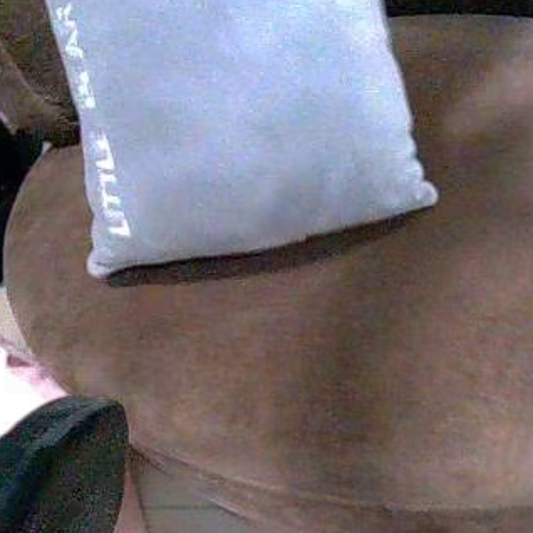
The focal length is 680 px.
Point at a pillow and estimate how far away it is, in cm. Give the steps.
Pixel: (243, 114)
Endpoints: (81, 119), (395, 63)
Apparent span = √((395 − 81)² + (119 − 63)²) = 319 px
Real span ≈ 23.1 cm
Distance = focal length × real span / apparent span = 680 × 23.1 / 319 = 49.2 cm
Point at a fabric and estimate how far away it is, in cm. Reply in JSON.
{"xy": [371, 391], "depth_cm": 48.0}
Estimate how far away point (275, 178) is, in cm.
49.5
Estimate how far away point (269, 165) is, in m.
0.49
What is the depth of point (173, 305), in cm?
55.9
